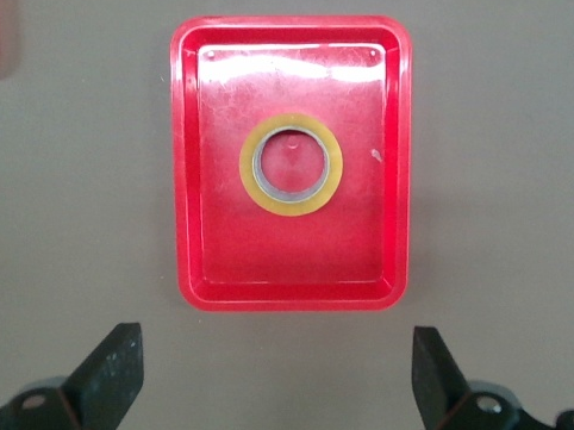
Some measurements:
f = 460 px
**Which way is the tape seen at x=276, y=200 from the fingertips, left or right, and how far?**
It's 0.025 m left.

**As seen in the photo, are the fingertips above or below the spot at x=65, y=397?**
The fingertips appear above the spot at x=65, y=397 in the photo.

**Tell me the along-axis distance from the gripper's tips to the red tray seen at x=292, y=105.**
It's 0.386 m.

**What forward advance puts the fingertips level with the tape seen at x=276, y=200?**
About 0.336 m along the axis.

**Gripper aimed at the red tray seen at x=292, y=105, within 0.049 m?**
No.

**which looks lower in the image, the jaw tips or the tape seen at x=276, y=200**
The jaw tips are lower in the image.

